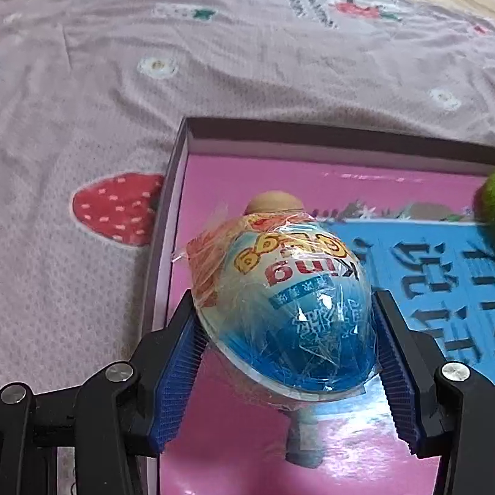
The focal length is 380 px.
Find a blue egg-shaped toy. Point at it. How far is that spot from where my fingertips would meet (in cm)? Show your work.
Where the fingertips would meet: pixel (290, 299), depth ≈ 13.1 cm
Blue egg-shaped toy: pixel (289, 318), depth ≈ 8.7 cm
Forward = object depth - fingertip depth = 8.7 - 13.1 = -4.4 cm
Right of the fingertips ≈ 0.0 cm
Down from the fingertips ≈ -0.7 cm
Distance = sqrt(forward^2 + right^2 + down^2) = sqrt((-4.4)^2 + 0.0^2 + (-0.7)^2) = 4.5 cm
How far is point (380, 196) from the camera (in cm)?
24.4
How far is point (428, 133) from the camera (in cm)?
29.4
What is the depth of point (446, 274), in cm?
20.9
